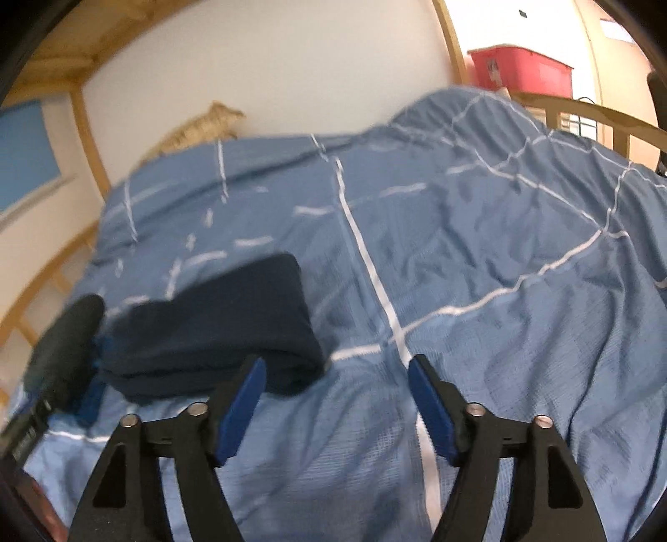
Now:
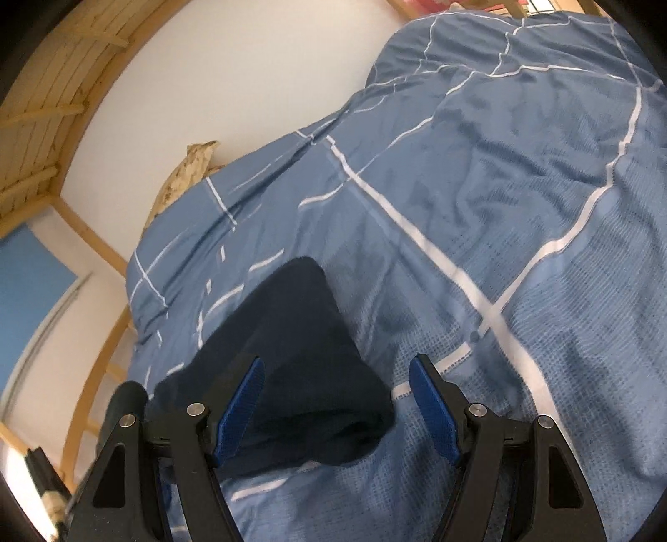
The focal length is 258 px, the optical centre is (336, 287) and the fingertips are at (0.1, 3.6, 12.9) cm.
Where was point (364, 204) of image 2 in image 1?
[344, 233]
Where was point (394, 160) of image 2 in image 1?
[380, 208]
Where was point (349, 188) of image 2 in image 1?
[337, 214]
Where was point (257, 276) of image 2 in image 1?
[241, 251]
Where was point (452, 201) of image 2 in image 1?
[405, 258]
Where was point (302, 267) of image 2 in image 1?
[285, 261]
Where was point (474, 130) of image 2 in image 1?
[447, 213]
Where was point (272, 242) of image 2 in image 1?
[261, 228]
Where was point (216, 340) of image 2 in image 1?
[193, 294]
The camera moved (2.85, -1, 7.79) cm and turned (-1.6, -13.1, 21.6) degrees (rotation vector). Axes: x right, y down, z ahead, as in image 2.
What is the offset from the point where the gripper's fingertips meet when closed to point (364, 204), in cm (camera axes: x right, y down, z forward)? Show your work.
Match in image 1: (344, 233)
Lens distortion: too large to triangulate
Depth by eye ≈ 27.1 cm
Right of the camera ≈ 3.0 cm
Down from the camera ≈ -9.0 cm
Offset = (right, down, depth) − fingertips = (3.0, -9.0, 27.1) − (0.1, 3.6, 12.9) = (2.9, -12.6, 14.2) cm
If I closed now, would that point be between the fingertips? no
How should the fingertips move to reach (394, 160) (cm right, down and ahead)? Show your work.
Match in image 1: (380, 208)
Lens distortion: too large to triangulate
Depth by eye ≈ 29.0 cm
Right of the camera ≈ 7.2 cm
Down from the camera ≈ -15.9 cm
Offset = (right, down, depth) − fingertips = (7.2, -15.9, 29.0) − (0.1, 3.6, 12.9) = (7.1, -19.5, 16.1) cm
If I closed now, would that point be between the fingertips? no
